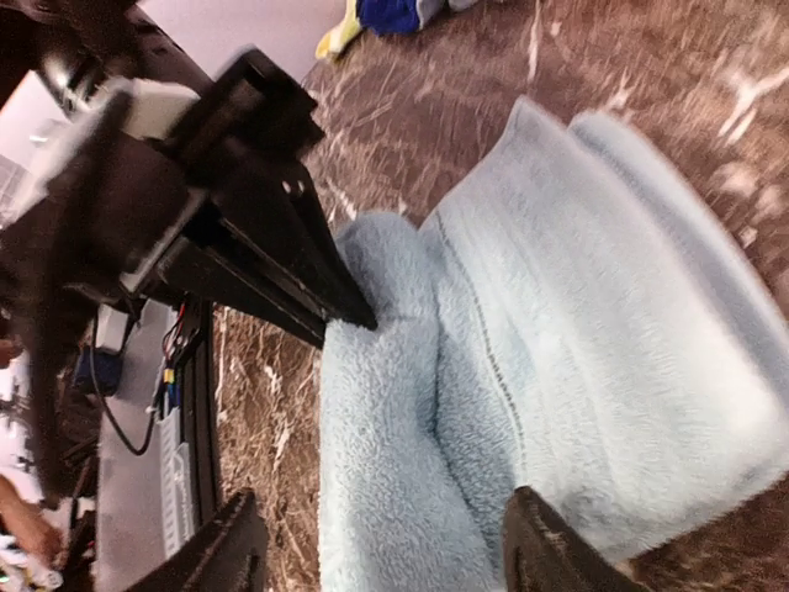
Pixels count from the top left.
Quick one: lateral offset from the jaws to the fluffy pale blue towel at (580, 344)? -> Right by 6.0cm
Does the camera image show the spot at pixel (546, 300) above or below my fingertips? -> Above
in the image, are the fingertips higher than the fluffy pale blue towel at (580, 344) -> No
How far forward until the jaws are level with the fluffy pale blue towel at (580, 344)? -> 4.1cm
